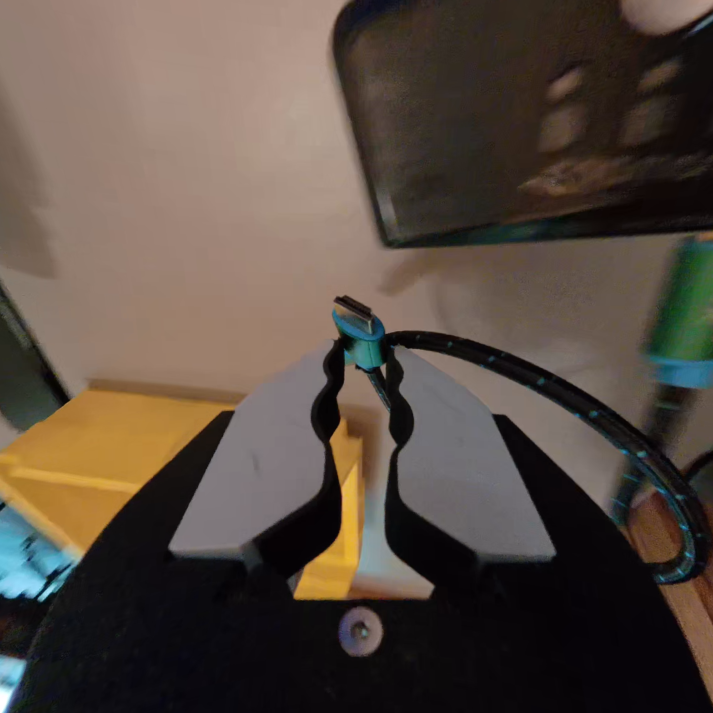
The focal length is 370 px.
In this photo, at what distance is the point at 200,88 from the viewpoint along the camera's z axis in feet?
0.654

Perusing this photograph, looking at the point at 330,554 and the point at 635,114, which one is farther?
the point at 330,554

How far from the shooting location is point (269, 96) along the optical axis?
196 millimetres

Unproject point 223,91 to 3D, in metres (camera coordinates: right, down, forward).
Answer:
(-0.067, -0.133, 0.198)

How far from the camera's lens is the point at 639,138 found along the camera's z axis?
6.1 cm

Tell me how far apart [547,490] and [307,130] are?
20.5 cm

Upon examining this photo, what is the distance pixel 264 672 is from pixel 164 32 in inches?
9.98

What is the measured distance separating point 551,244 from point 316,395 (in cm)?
18.4

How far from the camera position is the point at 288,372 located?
0.362 ft

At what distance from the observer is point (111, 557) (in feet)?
0.197

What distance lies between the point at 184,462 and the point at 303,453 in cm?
2.6

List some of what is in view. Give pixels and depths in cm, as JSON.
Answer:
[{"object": "stiff green-and-blue HDMI plug", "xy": [358, 333], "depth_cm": 12.8}]

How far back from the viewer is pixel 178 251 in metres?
0.260

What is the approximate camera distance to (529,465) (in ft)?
0.252

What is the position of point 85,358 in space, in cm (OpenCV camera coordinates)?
(-24.9, 0.5, 34.3)

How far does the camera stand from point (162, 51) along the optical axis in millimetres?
193

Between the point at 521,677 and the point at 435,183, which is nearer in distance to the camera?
the point at 521,677

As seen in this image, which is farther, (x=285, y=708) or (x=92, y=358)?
(x=92, y=358)
